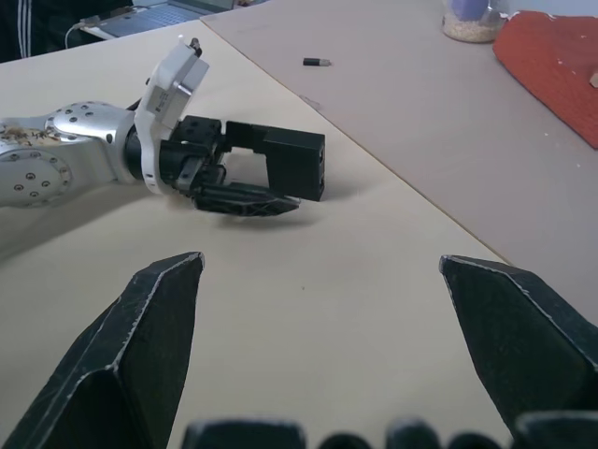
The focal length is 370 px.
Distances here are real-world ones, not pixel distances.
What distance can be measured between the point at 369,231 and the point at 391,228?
0.017m

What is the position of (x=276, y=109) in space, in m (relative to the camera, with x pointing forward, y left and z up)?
(0.397, 0.019, 0.123)

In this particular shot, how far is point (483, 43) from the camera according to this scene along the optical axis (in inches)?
20.14

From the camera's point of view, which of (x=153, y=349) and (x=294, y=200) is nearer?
(x=153, y=349)

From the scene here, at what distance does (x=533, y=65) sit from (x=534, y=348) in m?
0.436

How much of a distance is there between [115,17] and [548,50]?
100.8cm

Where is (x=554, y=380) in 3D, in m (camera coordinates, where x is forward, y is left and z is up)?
(0.062, -0.044, -0.027)

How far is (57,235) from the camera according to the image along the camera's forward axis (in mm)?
274

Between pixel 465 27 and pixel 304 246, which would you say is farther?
pixel 465 27

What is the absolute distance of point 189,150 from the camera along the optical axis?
26.1 cm

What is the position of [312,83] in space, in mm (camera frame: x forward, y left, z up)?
(435, -22, 166)

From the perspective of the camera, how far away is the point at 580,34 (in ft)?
1.344

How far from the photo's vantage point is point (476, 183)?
30.8 cm

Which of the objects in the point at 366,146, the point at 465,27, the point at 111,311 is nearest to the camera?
the point at 111,311

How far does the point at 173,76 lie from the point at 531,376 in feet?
0.767

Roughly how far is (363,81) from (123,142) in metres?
0.287

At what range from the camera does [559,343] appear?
0.061 m

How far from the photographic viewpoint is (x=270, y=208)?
26.4cm

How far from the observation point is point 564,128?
14.39 inches

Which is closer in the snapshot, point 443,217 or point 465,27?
point 443,217

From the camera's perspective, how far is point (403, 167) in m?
0.324

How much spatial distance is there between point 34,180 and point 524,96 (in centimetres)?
47.7

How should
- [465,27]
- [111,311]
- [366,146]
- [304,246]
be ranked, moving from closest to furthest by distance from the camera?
[111,311] → [304,246] → [366,146] → [465,27]
